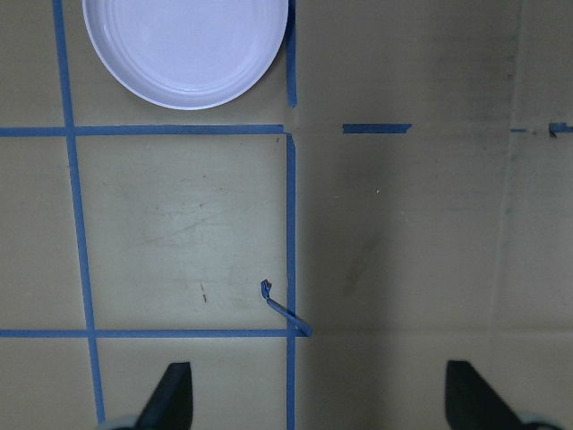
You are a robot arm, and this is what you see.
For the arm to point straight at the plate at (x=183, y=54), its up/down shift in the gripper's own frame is 0.20 m up.
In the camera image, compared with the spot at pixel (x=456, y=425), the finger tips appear higher.
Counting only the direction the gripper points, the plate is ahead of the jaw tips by 0.29 m.
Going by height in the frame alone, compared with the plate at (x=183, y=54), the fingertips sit lower.
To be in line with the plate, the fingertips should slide 0.12 m left.
